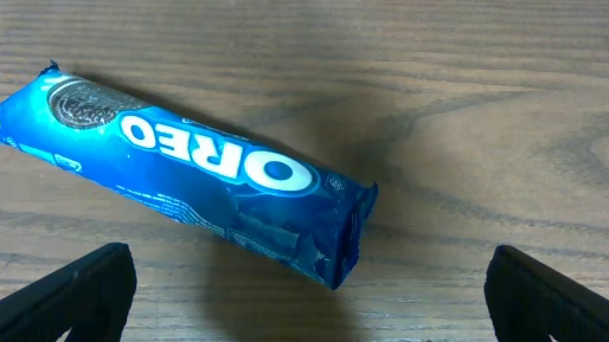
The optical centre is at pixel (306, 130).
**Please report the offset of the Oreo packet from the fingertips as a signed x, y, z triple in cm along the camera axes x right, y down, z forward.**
(-0.9, -0.2, 6.2)

